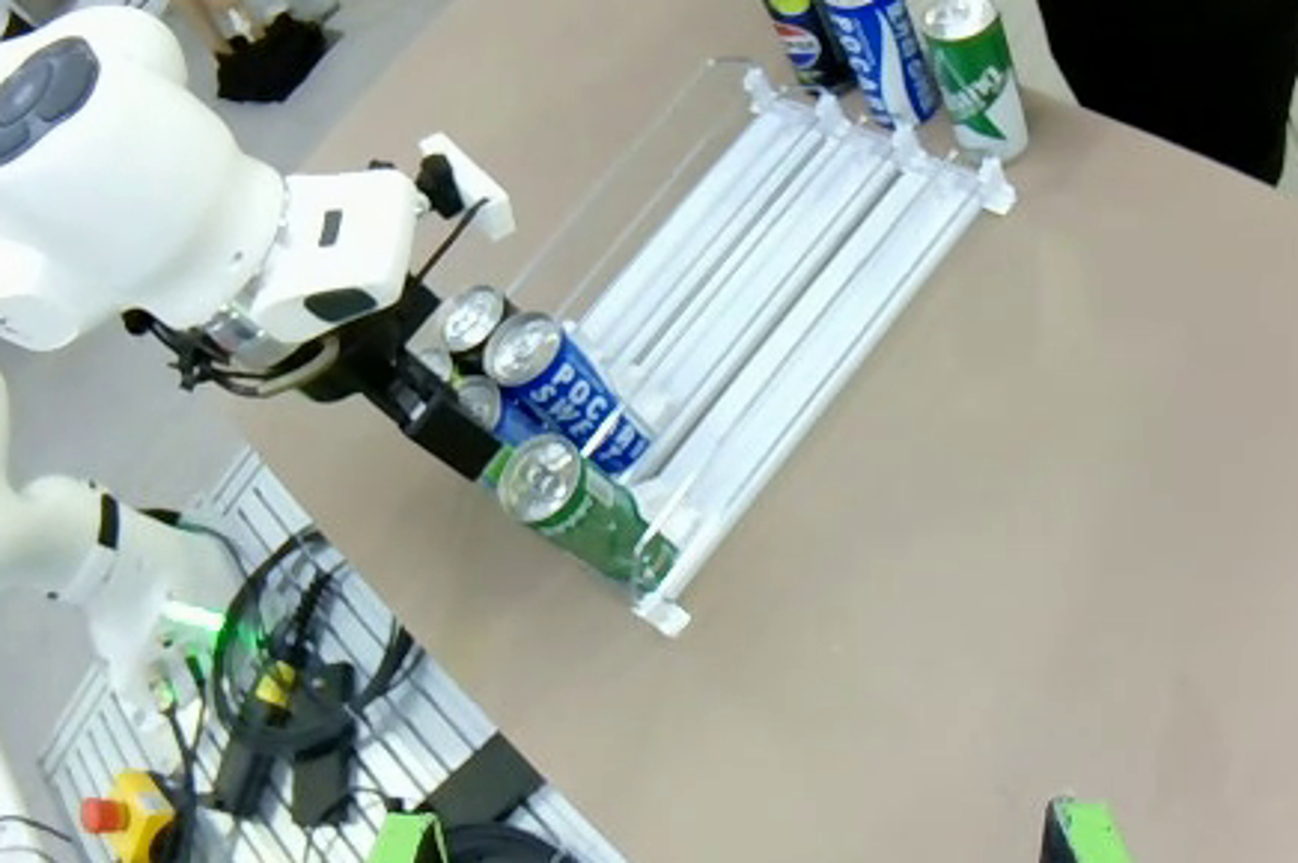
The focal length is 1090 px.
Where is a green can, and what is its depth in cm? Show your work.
Pixel: (552, 492)
Endpoints: (563, 548), (613, 481)
Span in the image = √((613 − 563)² + (548 − 481)²) = 84 px
Real span ≈ 4.7 cm
Distance = focal length × real span ÷ span in the image = 1090 × 4.7 ÷ 84 = 61.0 cm
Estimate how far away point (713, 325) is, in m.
0.761
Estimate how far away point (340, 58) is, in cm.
277.4
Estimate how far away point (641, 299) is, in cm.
79.5
